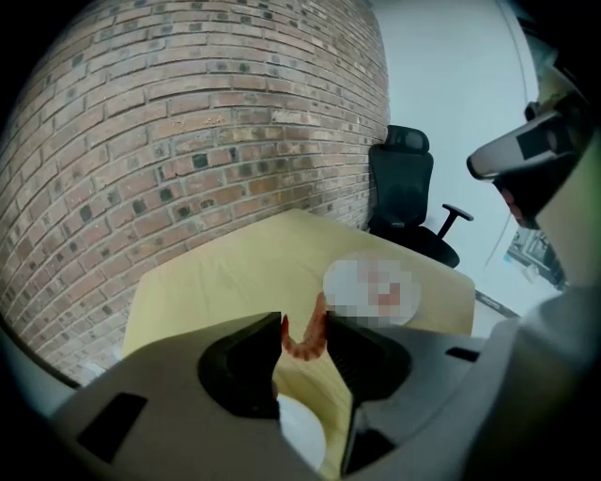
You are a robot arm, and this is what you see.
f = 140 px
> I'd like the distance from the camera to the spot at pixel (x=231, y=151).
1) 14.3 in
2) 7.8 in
1) 14.3 in
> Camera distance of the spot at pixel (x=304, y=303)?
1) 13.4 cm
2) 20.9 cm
2) 20.9 cm
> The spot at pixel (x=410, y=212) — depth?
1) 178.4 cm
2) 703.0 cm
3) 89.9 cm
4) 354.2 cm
3) 89.9 cm
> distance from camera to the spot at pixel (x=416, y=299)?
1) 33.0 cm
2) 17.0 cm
2) 17.0 cm
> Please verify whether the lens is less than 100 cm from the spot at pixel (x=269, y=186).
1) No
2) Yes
2) Yes
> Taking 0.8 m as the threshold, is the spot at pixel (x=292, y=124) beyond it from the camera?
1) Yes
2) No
2) No
